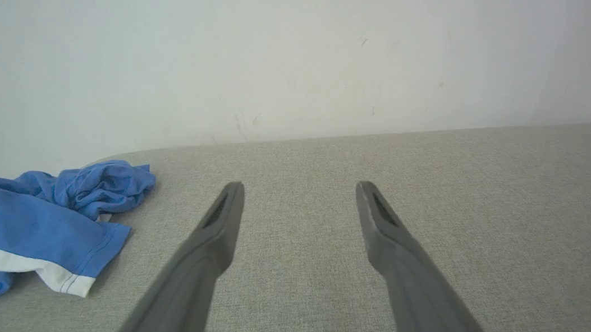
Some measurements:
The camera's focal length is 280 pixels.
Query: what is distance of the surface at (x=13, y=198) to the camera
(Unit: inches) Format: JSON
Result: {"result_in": 11}
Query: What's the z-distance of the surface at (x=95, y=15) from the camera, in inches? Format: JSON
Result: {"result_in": 17}
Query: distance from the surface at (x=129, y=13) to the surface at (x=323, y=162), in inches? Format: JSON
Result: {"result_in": 15}
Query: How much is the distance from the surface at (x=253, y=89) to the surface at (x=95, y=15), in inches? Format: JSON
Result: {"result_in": 11}
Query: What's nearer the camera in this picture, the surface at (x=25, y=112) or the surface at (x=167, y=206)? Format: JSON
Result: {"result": "surface at (x=167, y=206)"}
